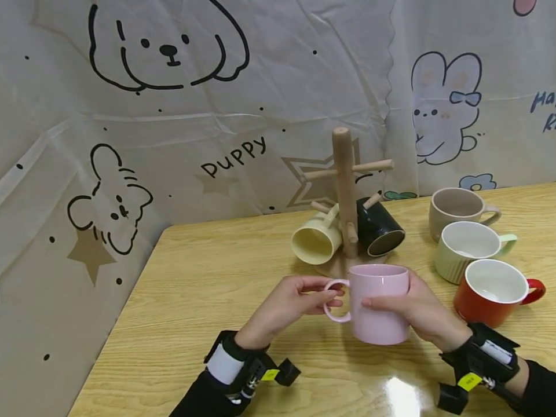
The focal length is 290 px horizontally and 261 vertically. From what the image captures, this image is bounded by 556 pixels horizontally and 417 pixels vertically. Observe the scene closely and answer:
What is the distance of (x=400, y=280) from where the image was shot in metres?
0.361

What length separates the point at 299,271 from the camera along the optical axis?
561mm

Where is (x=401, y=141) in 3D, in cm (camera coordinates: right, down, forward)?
(24.7, -15.2, 55.2)

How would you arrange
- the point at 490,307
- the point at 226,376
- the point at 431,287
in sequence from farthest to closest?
the point at 431,287
the point at 490,307
the point at 226,376

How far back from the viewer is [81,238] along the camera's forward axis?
54.3cm

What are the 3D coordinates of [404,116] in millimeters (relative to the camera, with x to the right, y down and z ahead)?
(236, -193, 513)

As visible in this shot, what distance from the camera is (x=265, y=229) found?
691mm

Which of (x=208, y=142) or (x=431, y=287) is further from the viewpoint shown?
(x=208, y=142)

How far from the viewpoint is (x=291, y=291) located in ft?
1.234

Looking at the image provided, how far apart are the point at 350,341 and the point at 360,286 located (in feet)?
0.462

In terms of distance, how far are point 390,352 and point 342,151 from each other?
1.100ft

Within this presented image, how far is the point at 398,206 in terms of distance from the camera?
0.653 metres

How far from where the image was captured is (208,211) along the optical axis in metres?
0.720

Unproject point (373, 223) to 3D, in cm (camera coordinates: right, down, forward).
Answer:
(16.1, 2.8, 47.0)

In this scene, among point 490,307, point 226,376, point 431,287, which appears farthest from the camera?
point 431,287

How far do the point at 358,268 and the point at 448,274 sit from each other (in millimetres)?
206

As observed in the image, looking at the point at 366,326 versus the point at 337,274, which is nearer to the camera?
the point at 366,326

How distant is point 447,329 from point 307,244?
248 millimetres

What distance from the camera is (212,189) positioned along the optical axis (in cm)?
66.3

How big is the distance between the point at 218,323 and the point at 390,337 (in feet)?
0.995

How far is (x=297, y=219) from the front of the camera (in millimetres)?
697

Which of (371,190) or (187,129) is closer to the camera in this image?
(187,129)

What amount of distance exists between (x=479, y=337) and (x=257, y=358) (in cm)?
25.2
